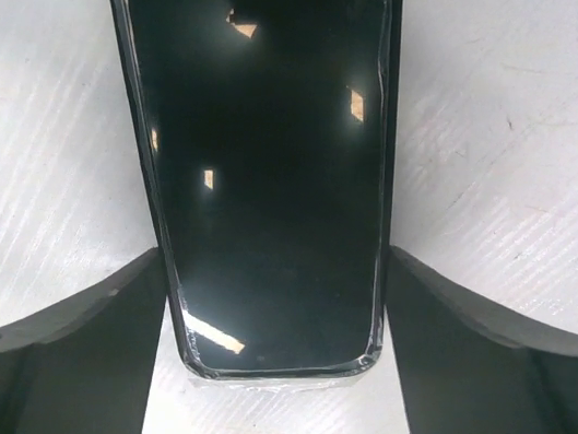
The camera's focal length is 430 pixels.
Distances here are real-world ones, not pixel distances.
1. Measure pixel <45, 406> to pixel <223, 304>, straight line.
3.3in.
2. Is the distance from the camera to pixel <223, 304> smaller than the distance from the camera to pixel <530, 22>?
No.
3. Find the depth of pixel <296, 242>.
5.6in.
